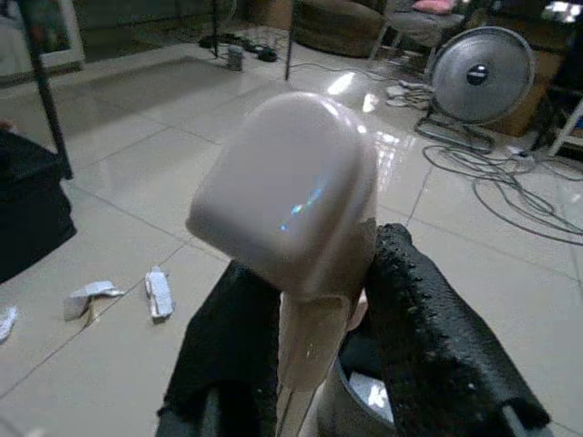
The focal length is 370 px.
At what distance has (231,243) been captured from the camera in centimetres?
6.5

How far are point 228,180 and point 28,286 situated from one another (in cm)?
105.2

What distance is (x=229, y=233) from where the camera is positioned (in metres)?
0.064

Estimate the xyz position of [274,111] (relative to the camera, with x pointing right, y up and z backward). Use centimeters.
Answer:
(-0.3, 2.1, -7.4)

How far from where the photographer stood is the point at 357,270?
0.077 metres

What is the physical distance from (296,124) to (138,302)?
2.968 feet

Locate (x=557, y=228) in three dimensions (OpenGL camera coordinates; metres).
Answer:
(0.941, -0.037, -1.296)

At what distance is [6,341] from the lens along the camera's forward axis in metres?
0.776

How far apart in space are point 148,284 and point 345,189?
91.8cm

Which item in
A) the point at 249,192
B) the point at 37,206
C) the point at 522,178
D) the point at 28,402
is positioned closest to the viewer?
the point at 249,192

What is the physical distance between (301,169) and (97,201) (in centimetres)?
124.0

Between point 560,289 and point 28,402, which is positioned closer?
point 28,402

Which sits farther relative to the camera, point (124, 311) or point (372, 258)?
point (124, 311)

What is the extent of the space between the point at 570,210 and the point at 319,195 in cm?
170.1

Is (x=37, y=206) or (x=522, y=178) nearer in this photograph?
(x=37, y=206)

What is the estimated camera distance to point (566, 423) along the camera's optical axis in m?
0.755

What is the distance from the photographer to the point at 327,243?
6.5cm

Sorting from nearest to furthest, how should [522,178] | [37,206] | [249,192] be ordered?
1. [249,192]
2. [37,206]
3. [522,178]

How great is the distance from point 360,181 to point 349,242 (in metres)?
0.012

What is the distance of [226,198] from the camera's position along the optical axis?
0.064 metres

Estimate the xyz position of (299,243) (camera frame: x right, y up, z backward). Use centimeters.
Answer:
(0.1, -0.4, -6.1)

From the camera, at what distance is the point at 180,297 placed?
892 mm

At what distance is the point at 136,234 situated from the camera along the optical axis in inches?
41.16
